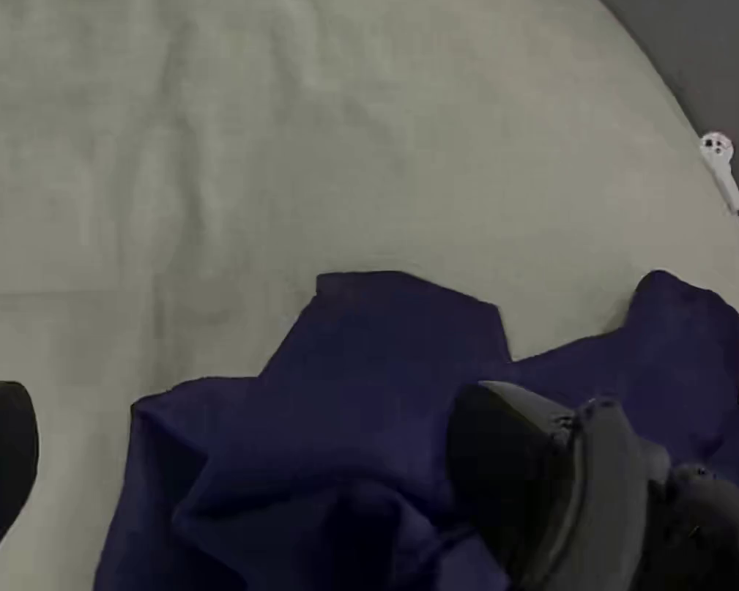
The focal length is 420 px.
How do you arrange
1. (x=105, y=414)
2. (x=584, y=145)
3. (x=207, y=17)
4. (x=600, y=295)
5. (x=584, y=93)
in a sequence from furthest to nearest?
(x=584, y=93)
(x=584, y=145)
(x=600, y=295)
(x=207, y=17)
(x=105, y=414)

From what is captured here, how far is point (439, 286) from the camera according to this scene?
0.225 m

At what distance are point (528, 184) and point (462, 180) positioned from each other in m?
0.066

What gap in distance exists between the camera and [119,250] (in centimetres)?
15.9

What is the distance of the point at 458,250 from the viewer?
0.242m

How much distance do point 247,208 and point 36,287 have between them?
0.107 m

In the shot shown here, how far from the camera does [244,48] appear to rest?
0.230m

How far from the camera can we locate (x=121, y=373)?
0.146m

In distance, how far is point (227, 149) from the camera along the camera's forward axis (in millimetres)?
199

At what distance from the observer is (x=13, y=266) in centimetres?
13.4

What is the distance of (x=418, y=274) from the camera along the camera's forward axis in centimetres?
22.3

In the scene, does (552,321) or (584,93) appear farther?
(584,93)

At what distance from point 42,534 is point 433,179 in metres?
0.271

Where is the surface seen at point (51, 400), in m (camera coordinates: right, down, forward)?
(-0.119, 0.049, 0.129)

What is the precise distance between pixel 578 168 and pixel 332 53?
236mm

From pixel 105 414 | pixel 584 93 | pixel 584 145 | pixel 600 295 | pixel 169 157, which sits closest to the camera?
pixel 105 414

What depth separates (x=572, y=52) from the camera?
0.462 m

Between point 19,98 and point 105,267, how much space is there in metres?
0.122

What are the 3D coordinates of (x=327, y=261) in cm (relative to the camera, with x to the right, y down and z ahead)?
(-2.0, -1.7, 20.3)

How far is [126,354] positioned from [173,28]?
21.5 cm

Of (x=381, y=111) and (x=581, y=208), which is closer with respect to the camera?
(x=381, y=111)

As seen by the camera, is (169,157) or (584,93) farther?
(584,93)

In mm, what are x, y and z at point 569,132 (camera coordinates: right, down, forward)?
(199, -138, 357)
